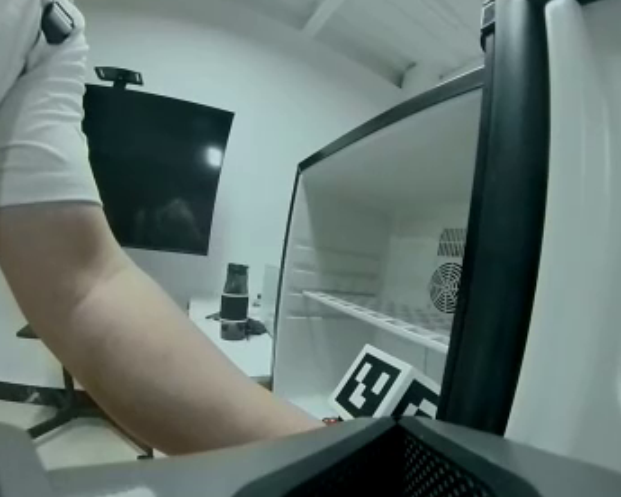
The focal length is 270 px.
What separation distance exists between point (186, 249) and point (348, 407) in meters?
1.319

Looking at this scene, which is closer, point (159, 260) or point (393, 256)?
point (393, 256)

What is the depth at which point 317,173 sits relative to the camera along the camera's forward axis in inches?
16.95

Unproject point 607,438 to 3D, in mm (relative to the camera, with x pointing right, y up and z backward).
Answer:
(93, -63, -41)

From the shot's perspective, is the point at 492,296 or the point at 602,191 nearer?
the point at 602,191

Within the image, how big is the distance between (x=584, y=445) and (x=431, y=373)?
1.242 ft

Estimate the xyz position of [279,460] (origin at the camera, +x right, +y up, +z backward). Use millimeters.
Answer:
(-13, -59, -67)

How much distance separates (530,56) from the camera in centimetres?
7.6

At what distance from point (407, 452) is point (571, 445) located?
0.211 feet

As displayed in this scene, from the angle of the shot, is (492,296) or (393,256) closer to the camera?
(492,296)

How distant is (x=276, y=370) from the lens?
463mm

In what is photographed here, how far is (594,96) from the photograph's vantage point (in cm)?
5.1

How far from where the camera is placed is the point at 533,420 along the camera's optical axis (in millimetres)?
55

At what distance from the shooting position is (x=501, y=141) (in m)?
0.083

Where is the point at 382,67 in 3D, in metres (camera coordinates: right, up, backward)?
(0.532, 1.615, -2.170)

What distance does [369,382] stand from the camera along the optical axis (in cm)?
19.8

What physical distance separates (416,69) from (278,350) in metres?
2.670

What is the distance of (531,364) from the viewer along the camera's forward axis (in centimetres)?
5.6

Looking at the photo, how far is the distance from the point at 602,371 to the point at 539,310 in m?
0.027

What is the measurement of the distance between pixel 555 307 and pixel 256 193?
186.0 cm

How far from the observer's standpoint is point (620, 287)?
0.141ft

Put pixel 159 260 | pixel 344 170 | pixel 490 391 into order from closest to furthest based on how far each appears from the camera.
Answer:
pixel 490 391 < pixel 344 170 < pixel 159 260

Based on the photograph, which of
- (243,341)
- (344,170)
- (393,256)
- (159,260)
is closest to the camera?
(344,170)
